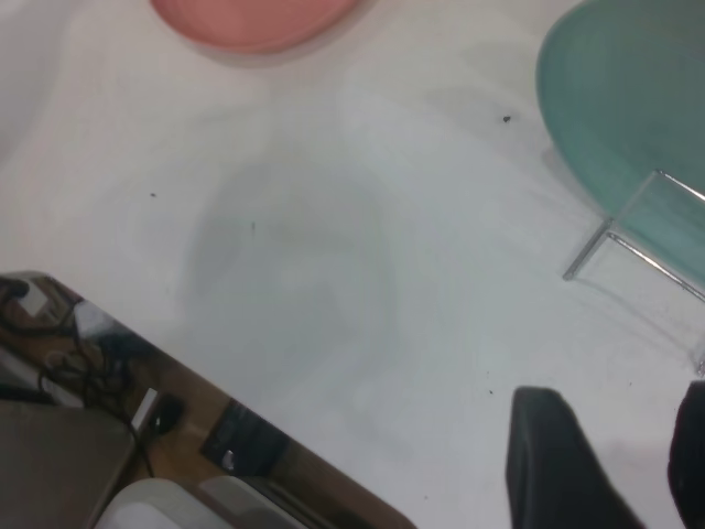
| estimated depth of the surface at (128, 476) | 1383 millimetres. |
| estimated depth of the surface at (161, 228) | 474 millimetres. |
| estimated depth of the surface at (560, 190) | 404 millimetres. |
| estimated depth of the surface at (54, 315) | 1522 millimetres. |
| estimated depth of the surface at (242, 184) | 465 millimetres. |
